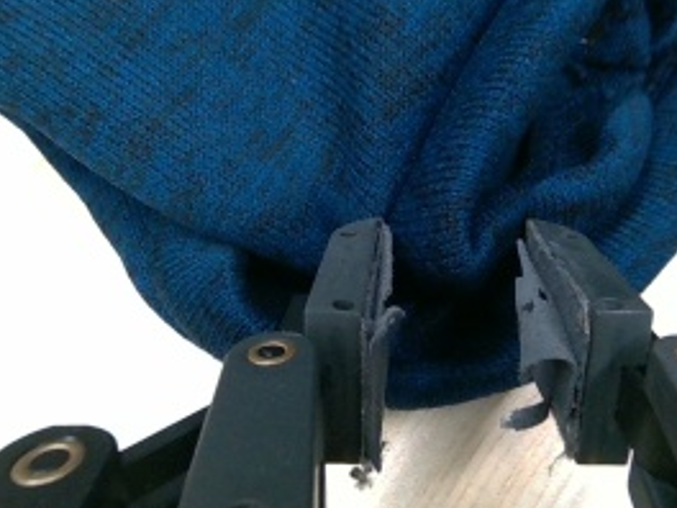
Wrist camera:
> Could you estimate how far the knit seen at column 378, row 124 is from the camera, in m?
0.120 m from the camera.
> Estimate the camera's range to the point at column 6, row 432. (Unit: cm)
About 14.1 cm from the camera.
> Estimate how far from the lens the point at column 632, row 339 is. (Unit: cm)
It's 6.8 cm away.
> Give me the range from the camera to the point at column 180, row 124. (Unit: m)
Estimated at 0.126 m.
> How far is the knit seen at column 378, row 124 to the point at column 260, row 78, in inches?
Straight line: 1.2 in.
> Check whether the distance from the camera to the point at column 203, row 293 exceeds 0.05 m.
yep
